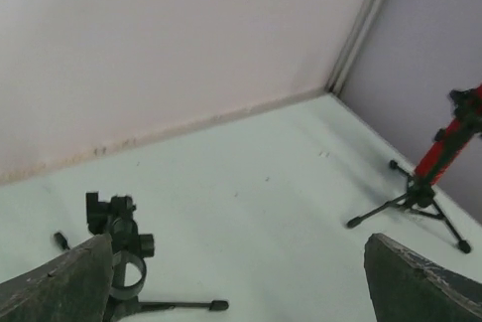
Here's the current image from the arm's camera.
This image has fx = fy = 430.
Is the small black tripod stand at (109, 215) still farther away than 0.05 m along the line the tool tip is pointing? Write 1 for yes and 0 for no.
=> 1
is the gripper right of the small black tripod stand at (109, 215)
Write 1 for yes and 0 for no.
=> 1
